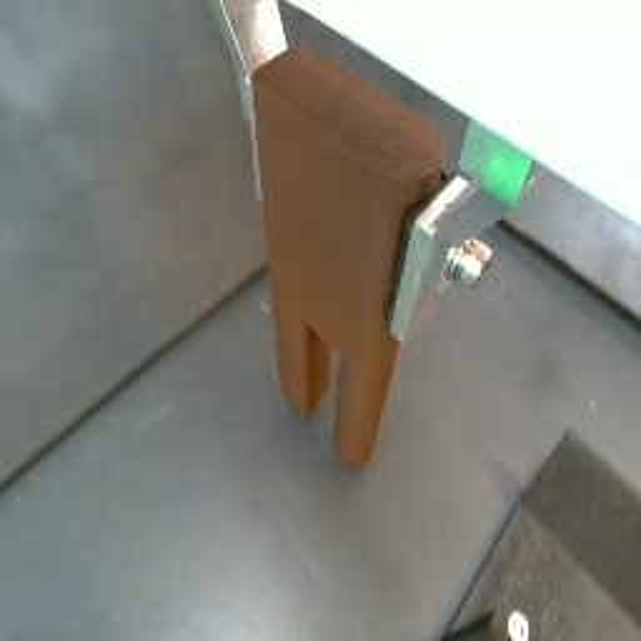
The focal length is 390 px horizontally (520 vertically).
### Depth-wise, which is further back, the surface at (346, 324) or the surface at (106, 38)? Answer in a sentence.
My answer is the surface at (106, 38).

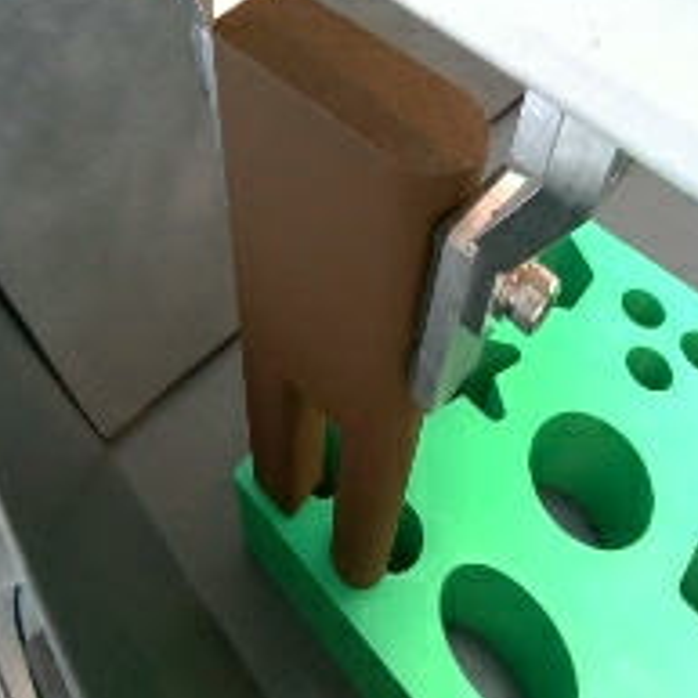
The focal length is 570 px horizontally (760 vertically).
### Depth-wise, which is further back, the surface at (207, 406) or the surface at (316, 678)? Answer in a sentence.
My answer is the surface at (207, 406).

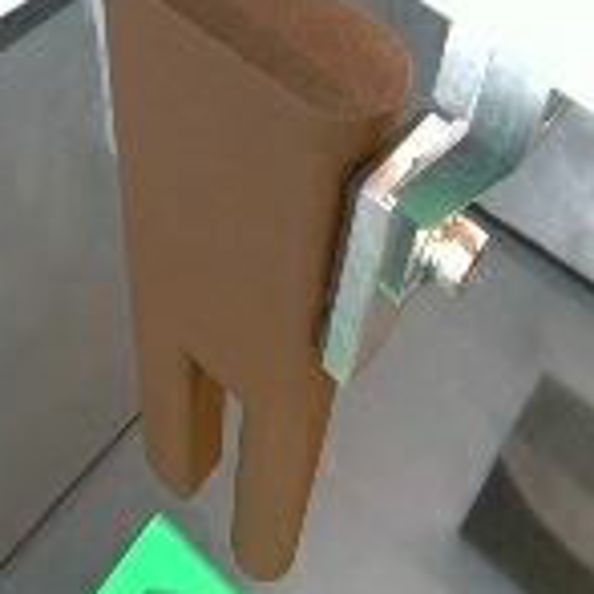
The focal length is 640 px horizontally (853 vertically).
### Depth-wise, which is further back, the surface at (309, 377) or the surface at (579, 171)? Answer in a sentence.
My answer is the surface at (579, 171).

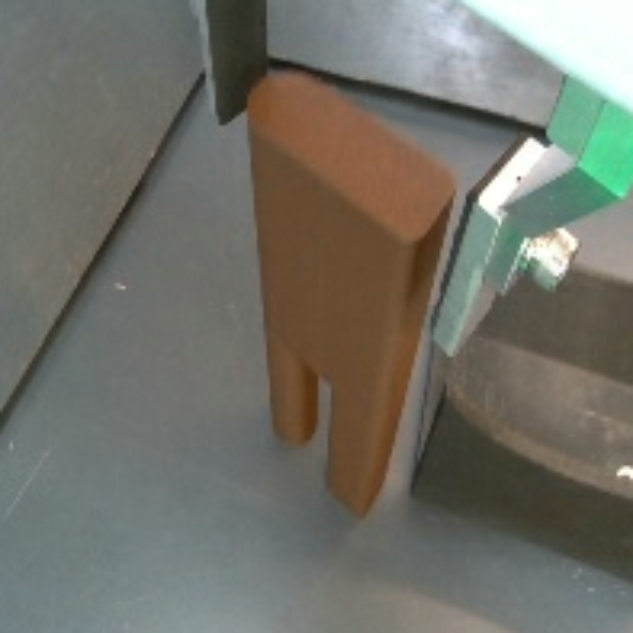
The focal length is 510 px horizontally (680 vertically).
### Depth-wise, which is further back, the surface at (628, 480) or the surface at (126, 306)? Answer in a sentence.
My answer is the surface at (126, 306).

